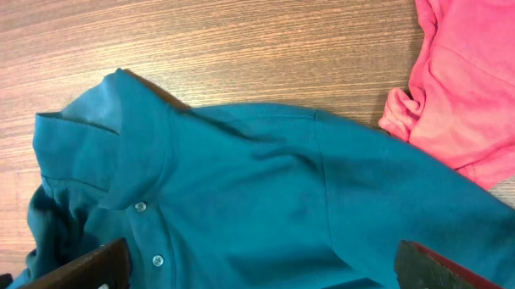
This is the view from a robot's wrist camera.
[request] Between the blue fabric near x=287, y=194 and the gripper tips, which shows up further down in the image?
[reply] the gripper tips
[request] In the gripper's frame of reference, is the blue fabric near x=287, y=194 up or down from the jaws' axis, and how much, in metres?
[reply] 0.070 m down
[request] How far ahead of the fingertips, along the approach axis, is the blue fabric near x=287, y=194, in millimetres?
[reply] 143 mm
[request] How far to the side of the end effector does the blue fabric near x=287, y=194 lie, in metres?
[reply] 0.016 m to the right
